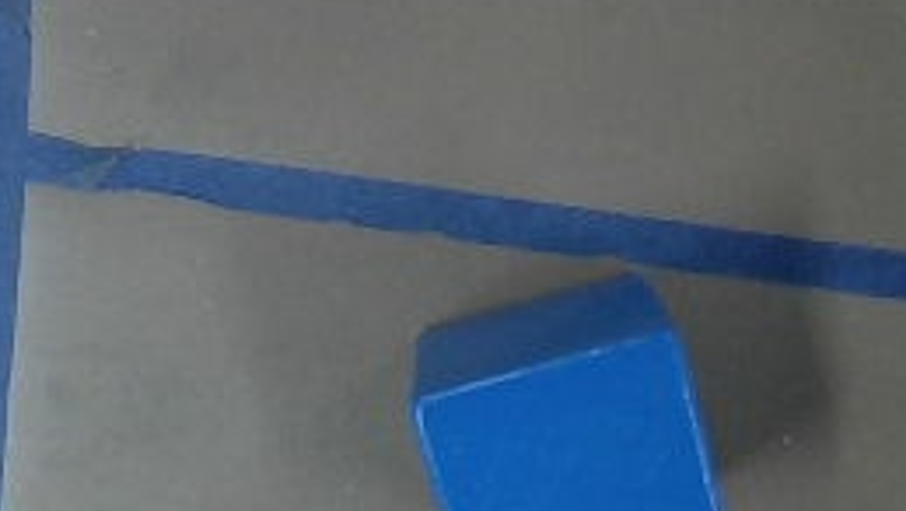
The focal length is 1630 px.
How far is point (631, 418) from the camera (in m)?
0.288
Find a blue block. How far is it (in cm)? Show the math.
Pixel: (557, 418)
Endpoints: (436, 490), (697, 420)
Size in the image = sqrt((697 - 436)**2 + (490 - 420)**2) = 270 px
True size ~ 4.8 cm
Depth = focal length * true size / size in the image = 1630 * 4.8 / 270 = 29.0 cm
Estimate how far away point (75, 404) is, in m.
0.336
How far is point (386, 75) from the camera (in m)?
0.317
